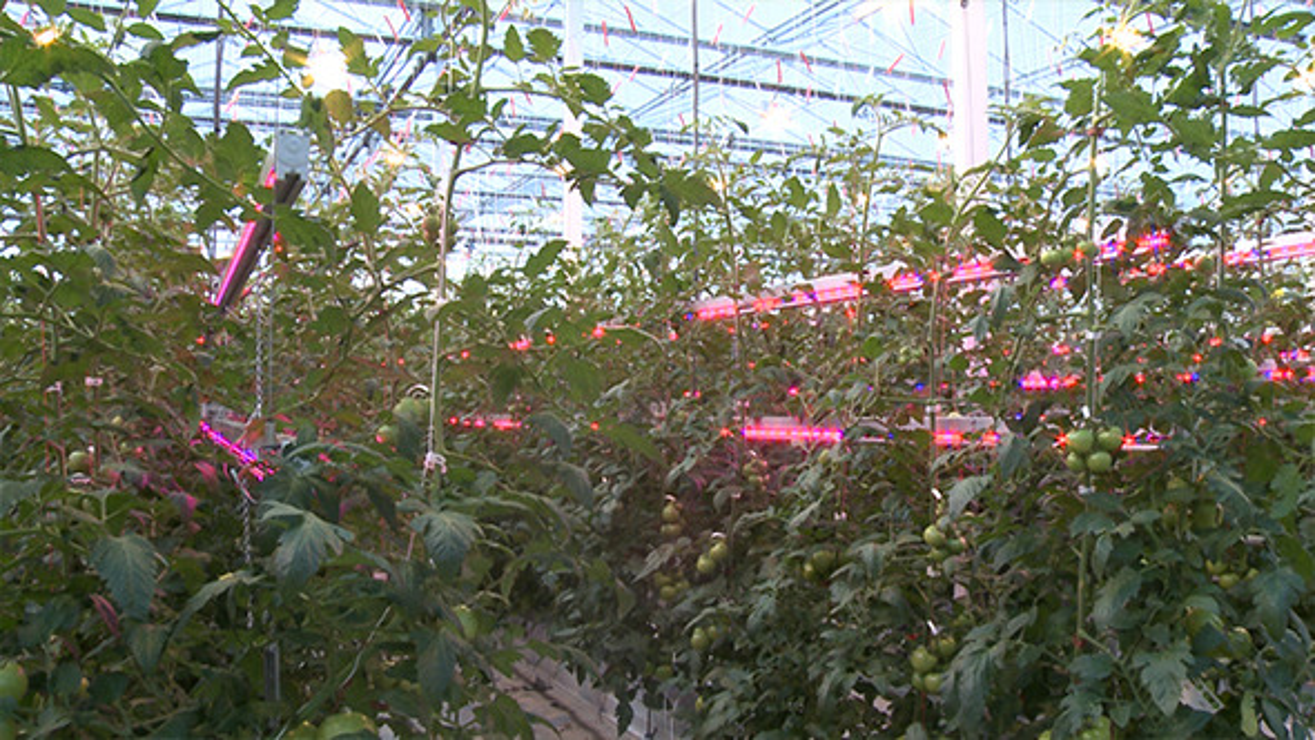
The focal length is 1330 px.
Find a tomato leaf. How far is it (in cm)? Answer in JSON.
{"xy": [302, 542], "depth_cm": 212.5}
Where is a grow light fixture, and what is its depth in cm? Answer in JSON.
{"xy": [261, 226], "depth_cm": 248.4}
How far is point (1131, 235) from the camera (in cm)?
341.5
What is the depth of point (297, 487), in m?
2.347
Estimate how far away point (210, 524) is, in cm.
276.5
